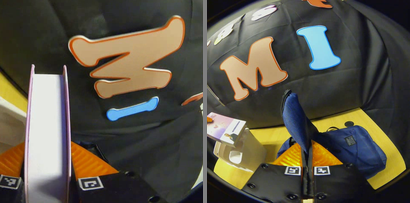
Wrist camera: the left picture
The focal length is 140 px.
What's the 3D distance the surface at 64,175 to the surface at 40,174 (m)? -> 0.019 m.
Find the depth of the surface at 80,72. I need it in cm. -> 37.9 cm.
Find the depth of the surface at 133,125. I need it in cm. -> 82.1 cm.
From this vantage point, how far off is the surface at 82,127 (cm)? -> 71.3 cm.
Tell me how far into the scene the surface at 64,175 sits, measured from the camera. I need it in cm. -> 9.4 cm.
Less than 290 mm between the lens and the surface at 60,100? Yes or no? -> Yes.
